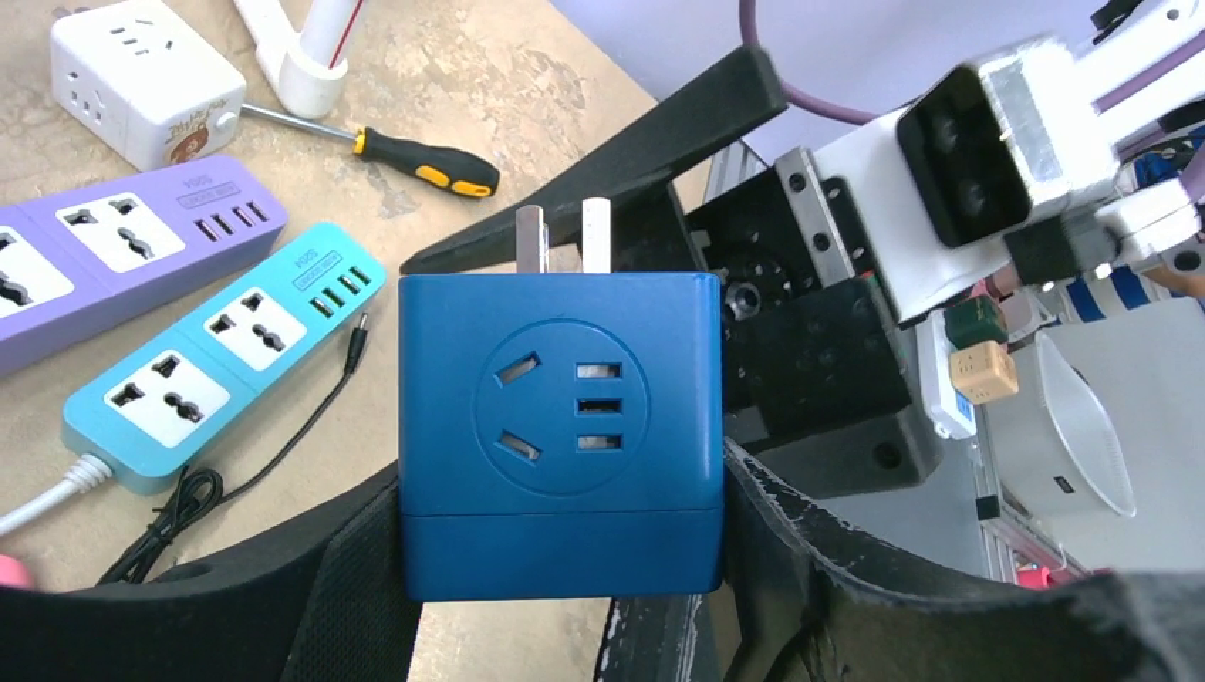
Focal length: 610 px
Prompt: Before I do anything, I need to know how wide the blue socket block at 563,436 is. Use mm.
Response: Looks like 57 mm.

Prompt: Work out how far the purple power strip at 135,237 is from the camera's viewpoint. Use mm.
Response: Maybe 267 mm.

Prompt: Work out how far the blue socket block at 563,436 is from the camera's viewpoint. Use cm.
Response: The blue socket block at 563,436 sits about 11 cm away.

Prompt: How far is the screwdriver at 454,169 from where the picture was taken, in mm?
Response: It's roughly 426 mm from the lens.

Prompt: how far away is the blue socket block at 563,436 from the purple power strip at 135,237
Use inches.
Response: Around 10 in.

